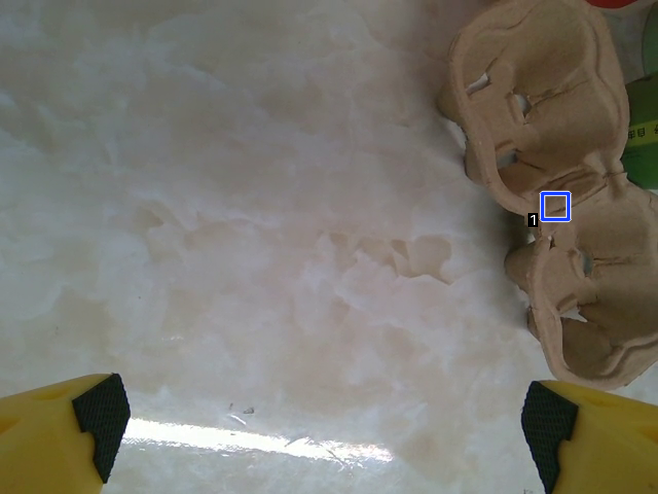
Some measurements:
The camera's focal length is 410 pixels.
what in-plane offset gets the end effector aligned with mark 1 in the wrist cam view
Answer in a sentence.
The planar move that aligns the end effector with mark 1 is 0.12 metres right and 0.00 metres up.
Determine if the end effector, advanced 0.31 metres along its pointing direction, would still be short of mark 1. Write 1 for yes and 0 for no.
0
